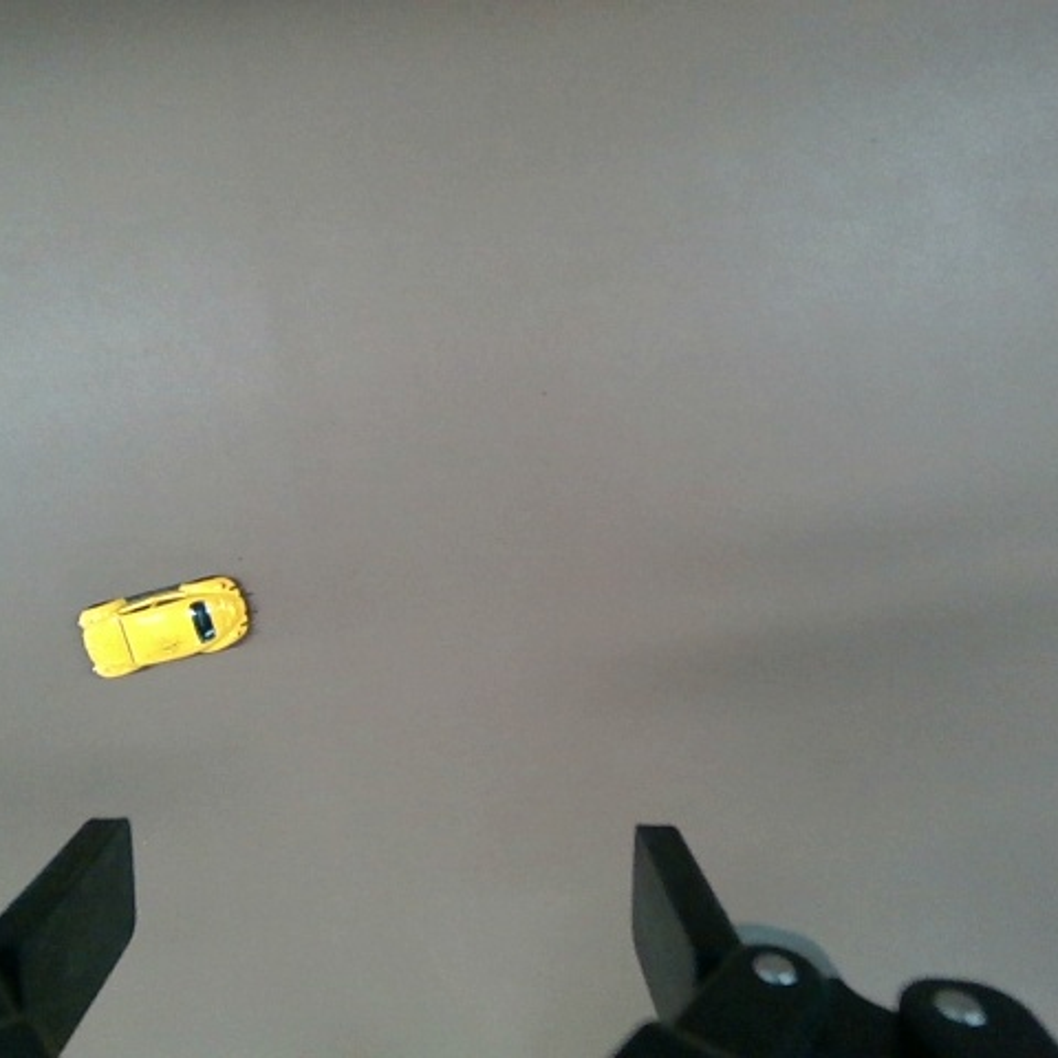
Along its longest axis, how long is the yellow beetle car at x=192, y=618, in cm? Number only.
10.1

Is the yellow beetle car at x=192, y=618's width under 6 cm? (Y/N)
Y

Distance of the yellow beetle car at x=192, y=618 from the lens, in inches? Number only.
20.8

